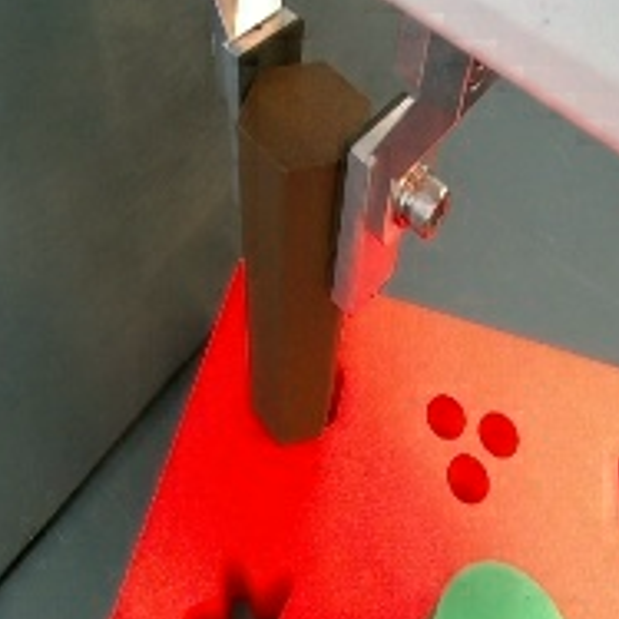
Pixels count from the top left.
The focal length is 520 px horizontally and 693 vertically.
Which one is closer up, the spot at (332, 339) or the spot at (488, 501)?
the spot at (332, 339)
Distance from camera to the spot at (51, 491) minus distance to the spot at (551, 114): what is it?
-16.3 centimeters
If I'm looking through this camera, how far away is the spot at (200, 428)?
19.6 centimeters
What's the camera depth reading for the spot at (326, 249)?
13.2 centimeters
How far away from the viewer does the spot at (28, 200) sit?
21.5 centimeters
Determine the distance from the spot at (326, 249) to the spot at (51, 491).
16.4 centimeters
